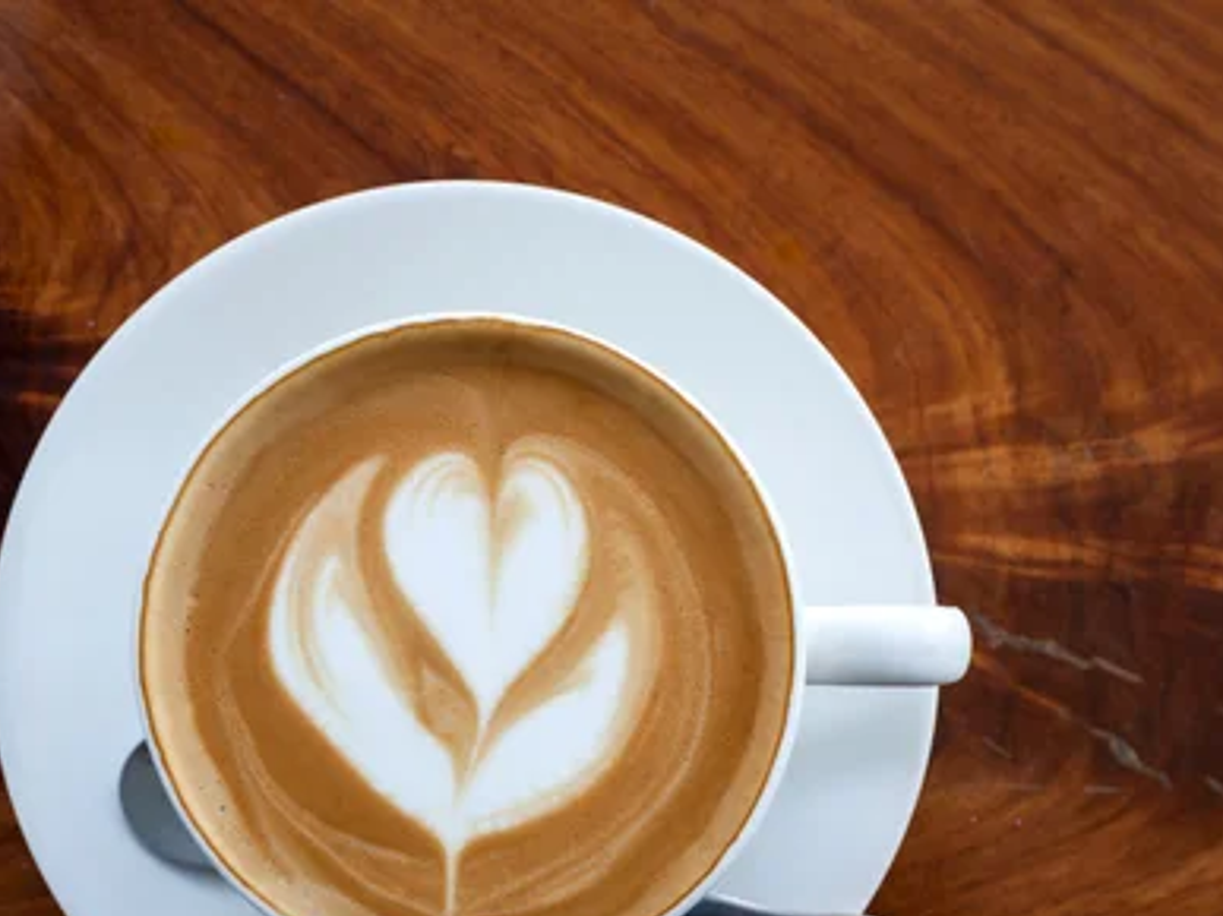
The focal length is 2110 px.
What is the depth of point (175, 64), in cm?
38.8
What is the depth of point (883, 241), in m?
0.383
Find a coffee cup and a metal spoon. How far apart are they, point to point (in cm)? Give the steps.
Coffee cup: pixel (485, 649), depth ~ 32.6 cm
Metal spoon: pixel (712, 911), depth ~ 33.4 cm
Gap across the image ~ 5.5 cm
Depth gap = 33.4 - 32.6 = 0.8 cm
Straight-line distance = sqrt(gap across the image**2 + depth gap**2) = sqrt(5.5**2 + 0.8**2) = 5.6 cm
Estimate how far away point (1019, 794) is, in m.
0.378
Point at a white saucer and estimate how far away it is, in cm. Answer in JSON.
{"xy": [112, 551], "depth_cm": 34.3}
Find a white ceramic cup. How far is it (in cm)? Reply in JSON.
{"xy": [813, 661], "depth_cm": 31.7}
